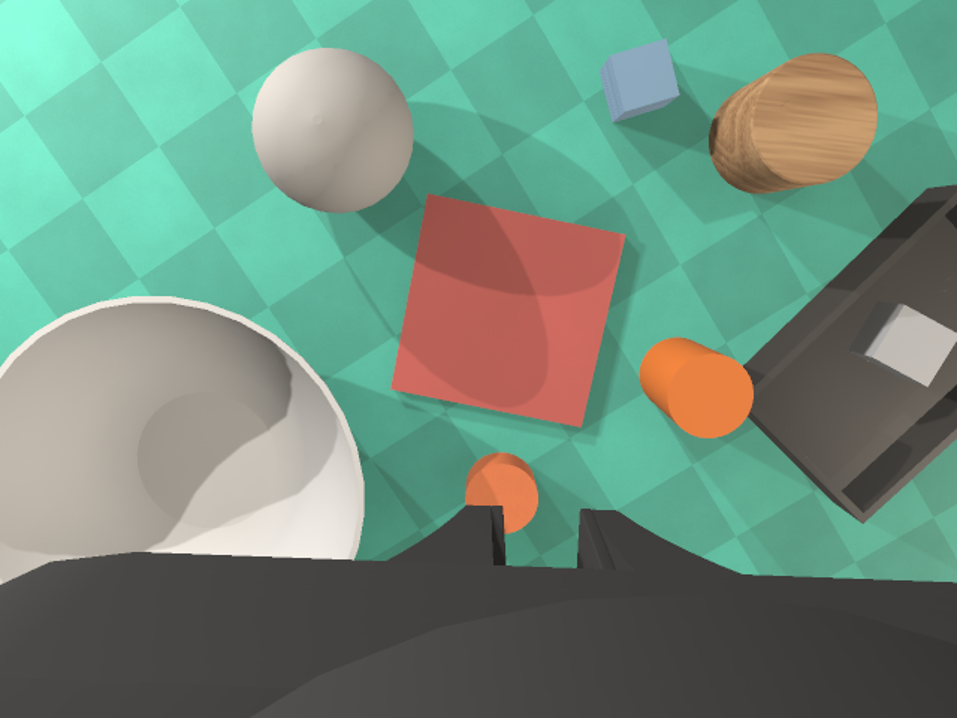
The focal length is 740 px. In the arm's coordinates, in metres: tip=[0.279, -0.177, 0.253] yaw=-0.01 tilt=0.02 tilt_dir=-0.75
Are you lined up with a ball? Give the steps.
Ball: pixel (332, 130)
Spot straight below the gripper: (497, 339)
Offset right in the picture ≈ -0.075 m
Offset up in the picture ≈ 0.095 m
Picture right, in the arm's axes = (cos(yaw), sin(yaw)) = (cos(-0.01), sin(-0.01)) = (1.000, -0.010)
Picture up, in the arm's axes = (-sin(yaw), cos(yaw)) = (0.010, 1.000)
Move = offset right × picture right + offset up × picture up = -0.075 × (1.000, -0.010) + 0.095 × (0.010, 1.000) = (-0.074, 0.096) m
Goal = tip + move = (0.279, -0.177) + (-0.074, 0.096) = (0.205, -0.081) m
Distance to move = √((-0.074)² + 0.096²) = 0.121 m
Lined up (within 0.02 m)? 0.121 ≥ 0.02, so no
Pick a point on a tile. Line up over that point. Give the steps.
Tile: pixel (506, 310)
Spot straight below the gripper: (497, 339)
Offset right in the picture ≈ 0.004 m
Offset up in the picture ≈ 0.016 m
Picture right, in the arm's axes = (cos(yaw), sin(yaw)) = (cos(-0.01), sin(-0.01)) = (1.000, -0.010)
Picture up, in the arm's axes = (-sin(yaw), cos(yaw)) = (0.010, 1.000)
Move = offset right × picture right + offset up × picture up = 0.004 × (1.000, -0.010) + 0.016 × (0.010, 1.000) = (0.004, 0.016) m
Goal = tip + move = (0.279, -0.177) + (0.004, 0.016) = (0.283, -0.161) m
Distance to move = √(0.004² + 0.016²) = 0.016 m
Lined up before the move (within 0.02 m)? 0.016 < 0.02, so yes
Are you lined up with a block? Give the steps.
Block: pixel (639, 80)
Spot straight below the gripper: (497, 339)
Offset right in the picture ≈ 0.061 m
Offset up in the picture ≈ 0.129 m
Picture right, in the arm's axes = (cos(yaw), sin(yaw)) = (cos(-0.01), sin(-0.01)) = (1.000, -0.010)
Picture up, in the arm's axes = (-sin(yaw), cos(yaw)) = (0.010, 1.000)
Move = offset right × picture right + offset up × picture up = 0.061 × (1.000, -0.010) + 0.129 × (0.010, 1.000) = (0.062, 0.128) m
Goal = tip + move = (0.279, -0.177) + (0.062, 0.128) = (0.341, -0.049) m
Distance to move = √(0.062² + 0.128²) = 0.142 m
Lined up (within 0.02 m)? 0.142 ≥ 0.02, so no
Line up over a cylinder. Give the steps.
Cylinder: pixel (504, 488)
Spot straight below the gripper: (497, 339)
Offset right in the picture ≈ 0.006 m
Offset up in the picture ≈ -0.077 m
Picture right, in the arm's axes = (cos(yaw), sin(yaw)) = (cos(-0.01), sin(-0.01)) = (1.000, -0.010)
Picture up, in the arm's axes = (-sin(yaw), cos(yaw)) = (0.010, 1.000)
Move = offset right × picture right + offset up × picture up = 0.006 × (1.000, -0.010) + (-0.077) × (0.010, 1.000) = (0.005, -0.077) m
Goal = tip + move = (0.279, -0.177) + (0.005, -0.077) = (0.284, -0.254) m
Distance to move = √(0.005² + (-0.077)²) = 0.077 m
Lined up before the move (within 0.02 m)? 0.077 ≥ 0.02, so no
